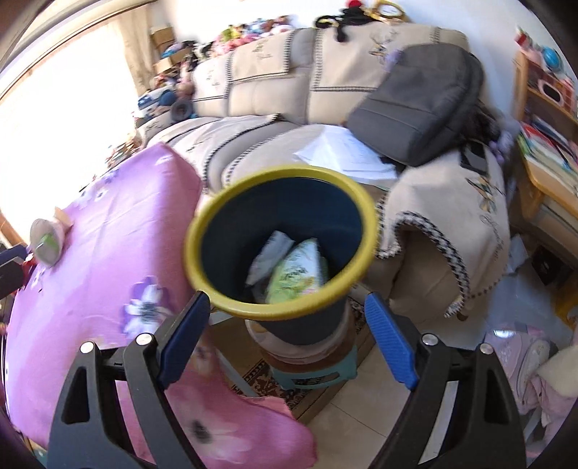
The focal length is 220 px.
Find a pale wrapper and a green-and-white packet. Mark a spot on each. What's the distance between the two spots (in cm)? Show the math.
Pale wrapper: pixel (271, 248), depth ≈ 38.6 cm
Green-and-white packet: pixel (296, 274), depth ≈ 32.9 cm
Difference across the image ≈ 5.5 cm
Depth difference = 38.6 − 32.9 = 5.7 cm
Straight-line distance = √(difference across the image² + depth difference²) = √(5.5² + 5.7²) = 7.9 cm
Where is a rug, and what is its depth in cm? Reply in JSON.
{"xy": [260, 375], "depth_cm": 71.5}
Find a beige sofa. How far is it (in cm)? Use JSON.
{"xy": [267, 90], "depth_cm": 112.8}
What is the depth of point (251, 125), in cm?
107.0
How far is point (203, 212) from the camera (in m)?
0.296
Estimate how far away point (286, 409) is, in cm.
37.0
